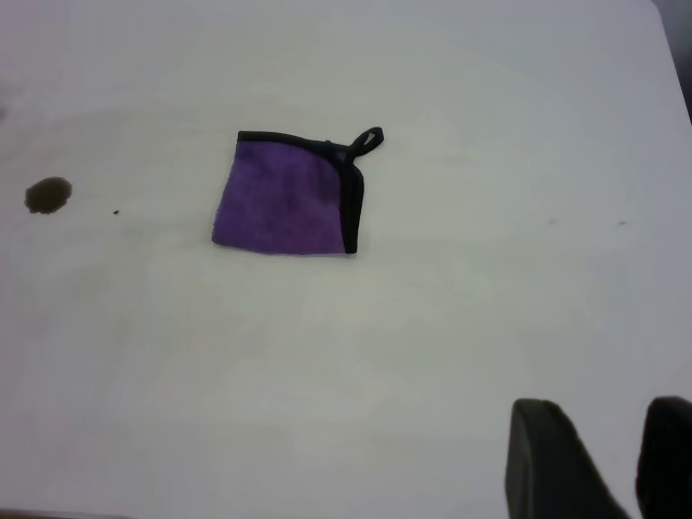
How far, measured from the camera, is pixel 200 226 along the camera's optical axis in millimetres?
553

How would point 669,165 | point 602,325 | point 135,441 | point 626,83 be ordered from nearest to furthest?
point 135,441
point 602,325
point 669,165
point 626,83

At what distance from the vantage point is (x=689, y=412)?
0.386ft

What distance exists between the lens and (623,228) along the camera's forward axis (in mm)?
555

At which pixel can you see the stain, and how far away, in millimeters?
(48, 196), 568 millimeters

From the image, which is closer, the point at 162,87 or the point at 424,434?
the point at 424,434

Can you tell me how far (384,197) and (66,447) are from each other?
313 millimetres

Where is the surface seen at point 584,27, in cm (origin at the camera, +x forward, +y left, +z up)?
(68.5, -25.2, 24.5)

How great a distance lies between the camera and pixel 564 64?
2.154ft

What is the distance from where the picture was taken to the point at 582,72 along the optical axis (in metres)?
0.650

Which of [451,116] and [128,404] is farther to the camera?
[451,116]

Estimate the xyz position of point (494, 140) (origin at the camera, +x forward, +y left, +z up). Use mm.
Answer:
(605, -142, 115)

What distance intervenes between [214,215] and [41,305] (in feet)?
0.495

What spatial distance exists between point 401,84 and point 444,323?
0.258 m

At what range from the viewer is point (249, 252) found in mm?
540

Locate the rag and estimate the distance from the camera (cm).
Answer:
(288, 200), 55.3 cm

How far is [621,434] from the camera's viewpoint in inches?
18.32

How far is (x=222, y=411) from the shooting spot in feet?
1.545

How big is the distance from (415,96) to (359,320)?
246 mm
